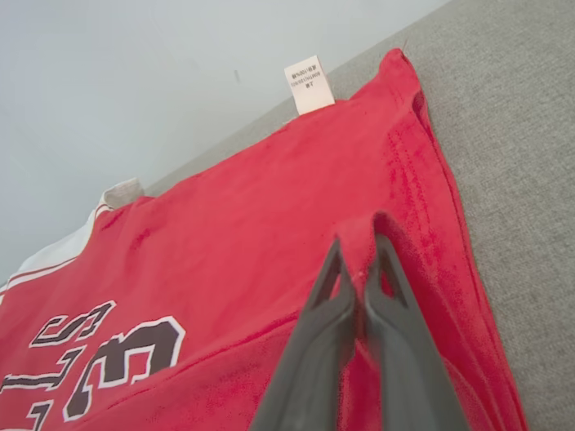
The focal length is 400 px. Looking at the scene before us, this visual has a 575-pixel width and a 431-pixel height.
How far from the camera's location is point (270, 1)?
1.513ft

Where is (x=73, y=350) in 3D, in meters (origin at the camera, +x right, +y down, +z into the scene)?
(-0.128, 0.083, 0.272)

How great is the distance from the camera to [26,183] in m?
0.65

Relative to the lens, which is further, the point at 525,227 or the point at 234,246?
the point at 234,246

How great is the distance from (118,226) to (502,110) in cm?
29.3

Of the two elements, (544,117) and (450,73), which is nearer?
(544,117)

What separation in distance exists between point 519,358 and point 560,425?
21mm

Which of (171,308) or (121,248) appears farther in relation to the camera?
(121,248)

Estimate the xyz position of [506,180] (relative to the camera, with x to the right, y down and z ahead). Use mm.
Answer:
(88, -15, 148)

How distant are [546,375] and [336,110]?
7.80 inches

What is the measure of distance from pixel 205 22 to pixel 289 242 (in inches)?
14.61

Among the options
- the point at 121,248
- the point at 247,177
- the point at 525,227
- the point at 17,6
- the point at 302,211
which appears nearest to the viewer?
the point at 525,227

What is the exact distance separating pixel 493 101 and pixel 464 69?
0.04m

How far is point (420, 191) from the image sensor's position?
168 millimetres

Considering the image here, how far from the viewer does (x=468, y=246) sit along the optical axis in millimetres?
139

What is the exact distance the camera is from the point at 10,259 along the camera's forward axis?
75.7 centimetres

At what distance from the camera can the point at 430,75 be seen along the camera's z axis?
0.768ft

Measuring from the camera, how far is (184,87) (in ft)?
1.76

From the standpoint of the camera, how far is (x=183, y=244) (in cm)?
26.8

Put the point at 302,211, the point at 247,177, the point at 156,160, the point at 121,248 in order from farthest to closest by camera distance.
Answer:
the point at 156,160, the point at 121,248, the point at 247,177, the point at 302,211

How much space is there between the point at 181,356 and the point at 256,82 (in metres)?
0.40

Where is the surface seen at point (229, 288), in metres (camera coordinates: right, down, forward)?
(-0.028, 0.037, 0.210)

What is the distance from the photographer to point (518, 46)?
20.0 centimetres
